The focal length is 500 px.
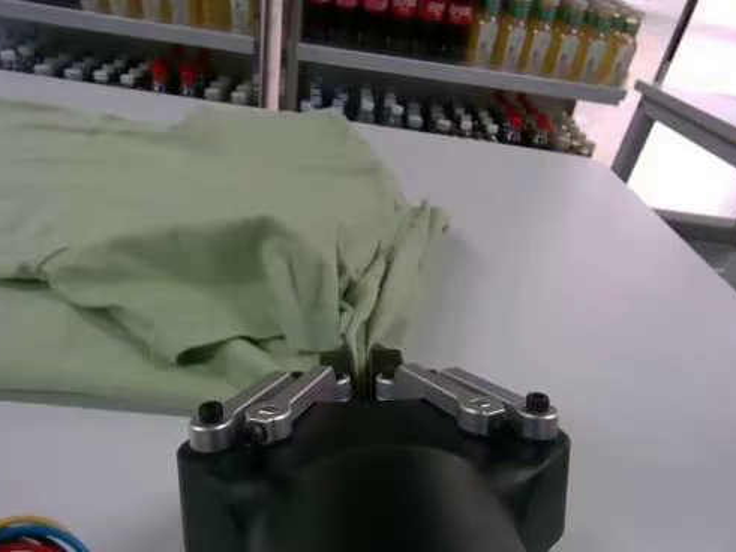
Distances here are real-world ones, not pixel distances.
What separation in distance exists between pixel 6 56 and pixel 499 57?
126.2cm

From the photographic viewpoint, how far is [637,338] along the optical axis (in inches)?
12.37

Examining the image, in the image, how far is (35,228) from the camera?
305 millimetres

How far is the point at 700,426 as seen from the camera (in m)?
0.258

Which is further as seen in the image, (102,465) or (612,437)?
(612,437)

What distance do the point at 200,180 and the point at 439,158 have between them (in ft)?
0.812

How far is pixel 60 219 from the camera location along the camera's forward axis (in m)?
0.317

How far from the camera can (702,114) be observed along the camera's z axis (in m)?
0.950

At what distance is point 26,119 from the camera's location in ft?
1.418

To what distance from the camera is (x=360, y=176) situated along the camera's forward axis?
1.414 ft

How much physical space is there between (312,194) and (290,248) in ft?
0.435

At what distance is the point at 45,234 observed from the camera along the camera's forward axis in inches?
11.90

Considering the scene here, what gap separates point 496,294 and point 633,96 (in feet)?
5.890

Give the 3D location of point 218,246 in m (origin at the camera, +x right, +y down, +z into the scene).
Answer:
(-0.082, -0.016, 0.274)

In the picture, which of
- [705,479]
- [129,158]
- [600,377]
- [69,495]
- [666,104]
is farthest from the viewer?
[666,104]

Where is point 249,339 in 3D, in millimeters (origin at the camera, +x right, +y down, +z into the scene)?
(-64, 34, 268)

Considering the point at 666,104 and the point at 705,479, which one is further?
the point at 666,104

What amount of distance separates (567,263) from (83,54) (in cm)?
157.3

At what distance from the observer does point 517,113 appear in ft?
4.859

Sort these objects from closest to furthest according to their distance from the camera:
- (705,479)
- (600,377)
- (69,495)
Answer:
(69,495)
(705,479)
(600,377)

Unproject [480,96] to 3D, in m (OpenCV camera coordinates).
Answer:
(0.352, -0.559, 1.553)

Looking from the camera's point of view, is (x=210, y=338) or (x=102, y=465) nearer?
(x=102, y=465)

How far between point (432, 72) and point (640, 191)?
1343mm
